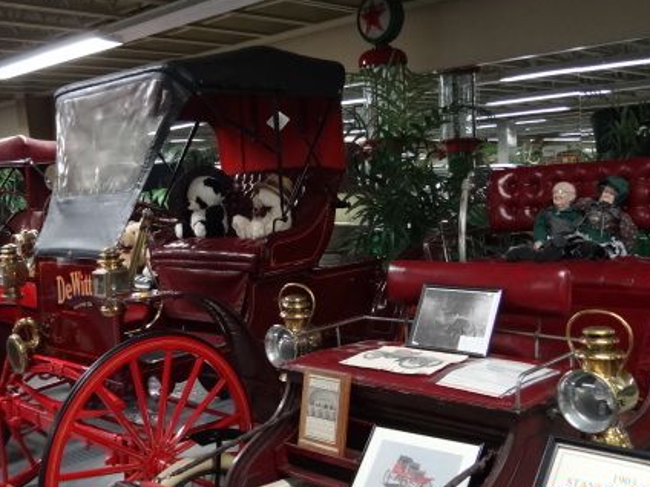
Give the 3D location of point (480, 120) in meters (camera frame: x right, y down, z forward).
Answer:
(3.38, -2.70, 16.13)

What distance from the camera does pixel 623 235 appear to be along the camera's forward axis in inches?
155

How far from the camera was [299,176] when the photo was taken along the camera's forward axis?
14.0 ft

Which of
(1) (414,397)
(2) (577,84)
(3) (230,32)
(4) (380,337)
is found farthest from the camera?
(2) (577,84)

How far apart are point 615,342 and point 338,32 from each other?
787 centimetres

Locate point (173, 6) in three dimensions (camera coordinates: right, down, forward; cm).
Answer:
(-163, -257, 768)

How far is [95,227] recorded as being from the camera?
3324mm

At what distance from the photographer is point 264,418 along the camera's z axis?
3.66m

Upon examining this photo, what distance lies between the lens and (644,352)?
301 cm

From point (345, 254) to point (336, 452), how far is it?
324cm

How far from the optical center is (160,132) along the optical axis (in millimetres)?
3159

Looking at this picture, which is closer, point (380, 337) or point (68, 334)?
point (68, 334)

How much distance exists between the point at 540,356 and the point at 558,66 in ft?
25.6

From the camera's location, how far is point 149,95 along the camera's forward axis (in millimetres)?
3254

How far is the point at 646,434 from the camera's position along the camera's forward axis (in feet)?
9.63

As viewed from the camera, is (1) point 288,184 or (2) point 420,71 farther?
(2) point 420,71

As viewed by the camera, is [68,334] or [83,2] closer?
[68,334]

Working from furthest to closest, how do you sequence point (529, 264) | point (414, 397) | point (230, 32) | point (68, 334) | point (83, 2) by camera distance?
point (230, 32), point (83, 2), point (68, 334), point (529, 264), point (414, 397)

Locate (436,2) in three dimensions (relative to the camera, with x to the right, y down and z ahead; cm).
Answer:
(128, -279, 842)

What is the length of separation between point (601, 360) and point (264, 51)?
2339 mm

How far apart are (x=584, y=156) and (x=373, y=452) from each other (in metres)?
5.54

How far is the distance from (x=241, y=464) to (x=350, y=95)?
32.8 feet

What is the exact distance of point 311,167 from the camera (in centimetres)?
440
